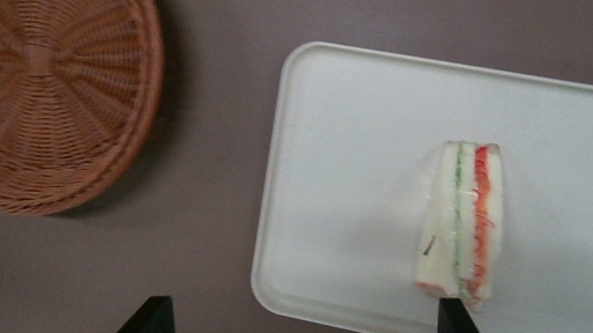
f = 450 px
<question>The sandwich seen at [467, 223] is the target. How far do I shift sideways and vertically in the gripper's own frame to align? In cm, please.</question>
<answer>right by 12.6 / down by 4.5</answer>
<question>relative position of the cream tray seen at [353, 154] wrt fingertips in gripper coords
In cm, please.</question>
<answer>right by 2.3 / up by 1.3 / forward by 26.9</answer>
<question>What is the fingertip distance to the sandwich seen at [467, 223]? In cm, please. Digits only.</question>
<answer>27.2</answer>
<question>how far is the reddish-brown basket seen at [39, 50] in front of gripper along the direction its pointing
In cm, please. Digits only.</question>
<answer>30.4</answer>
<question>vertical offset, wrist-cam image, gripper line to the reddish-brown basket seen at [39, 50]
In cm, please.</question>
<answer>up by 11.3</answer>
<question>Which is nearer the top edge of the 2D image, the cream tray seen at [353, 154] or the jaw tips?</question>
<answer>the cream tray seen at [353, 154]</answer>
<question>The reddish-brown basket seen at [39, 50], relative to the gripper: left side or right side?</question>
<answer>left</answer>
